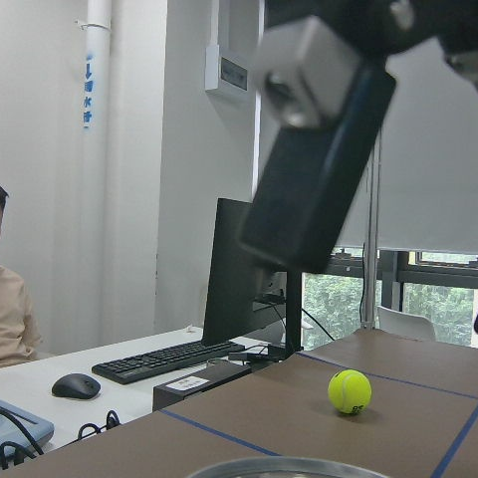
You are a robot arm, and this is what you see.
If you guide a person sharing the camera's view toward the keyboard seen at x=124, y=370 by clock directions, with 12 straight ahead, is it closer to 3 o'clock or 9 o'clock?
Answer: 9 o'clock
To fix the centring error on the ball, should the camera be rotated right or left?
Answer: right
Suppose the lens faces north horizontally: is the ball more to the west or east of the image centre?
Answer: east
